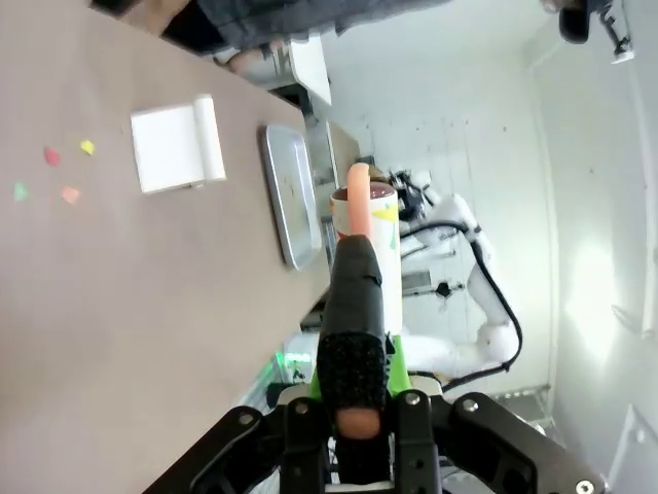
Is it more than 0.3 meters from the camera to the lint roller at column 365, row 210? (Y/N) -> N
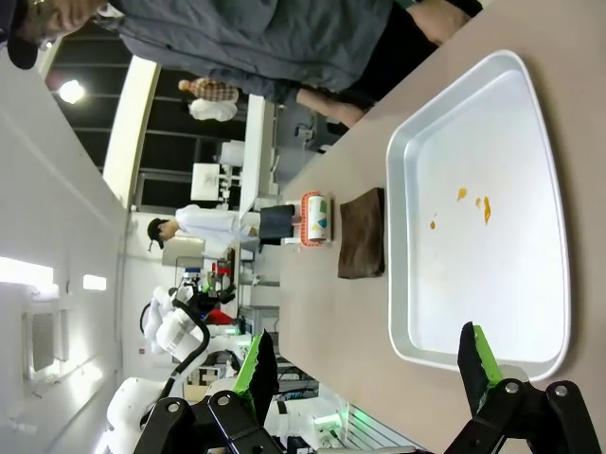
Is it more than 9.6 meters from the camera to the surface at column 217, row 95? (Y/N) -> N
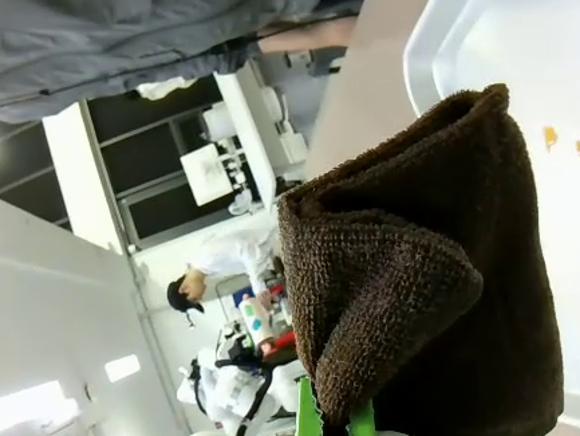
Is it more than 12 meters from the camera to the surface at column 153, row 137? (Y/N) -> N
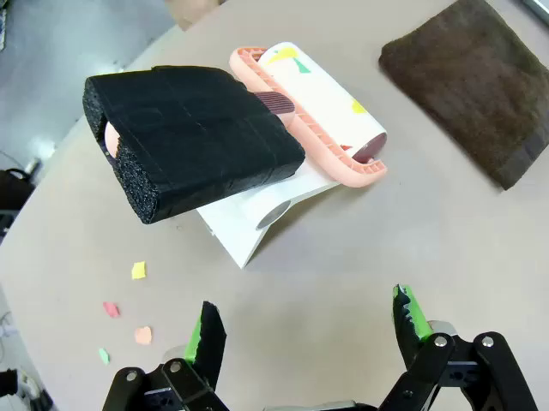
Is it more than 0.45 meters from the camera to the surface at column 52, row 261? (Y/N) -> N
